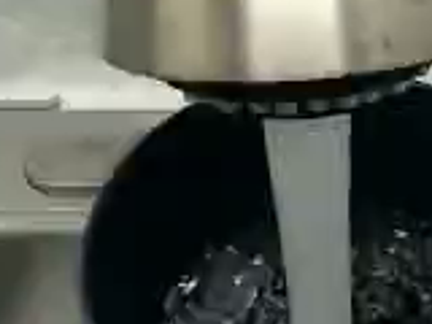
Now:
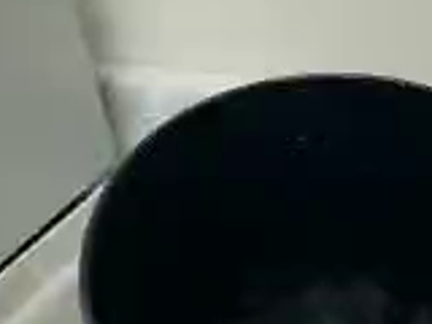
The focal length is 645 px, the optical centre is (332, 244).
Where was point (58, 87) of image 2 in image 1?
out of view
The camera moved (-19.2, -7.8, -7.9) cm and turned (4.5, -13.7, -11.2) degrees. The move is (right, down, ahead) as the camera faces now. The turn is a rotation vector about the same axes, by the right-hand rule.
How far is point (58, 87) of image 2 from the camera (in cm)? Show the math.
In image 1: out of view, so can't triangulate
Depth by eye: about 48.6 cm
